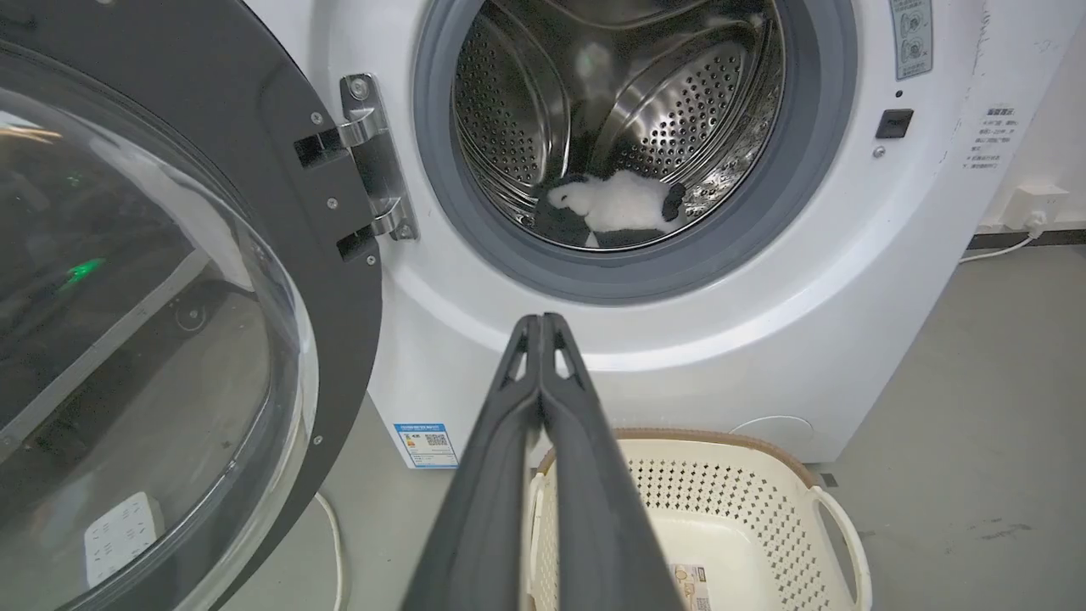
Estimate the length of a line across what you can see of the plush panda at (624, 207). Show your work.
Real span ≈ 20.1 cm
Edges: (536, 215), (681, 203)
Apparent span = √((681 - 536)² + (215 - 203)²) = 145 px
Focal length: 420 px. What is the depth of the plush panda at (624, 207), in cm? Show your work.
Depth = focal length · real span / apparent span = 420 · 20.1 / 145 = 58.2 cm
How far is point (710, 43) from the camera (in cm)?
59.6
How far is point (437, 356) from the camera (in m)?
0.463
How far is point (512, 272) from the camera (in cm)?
41.4
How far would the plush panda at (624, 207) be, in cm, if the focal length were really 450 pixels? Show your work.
Depth = focal length · real span / apparent span = 450 · 20.1 / 145 = 62.4 cm
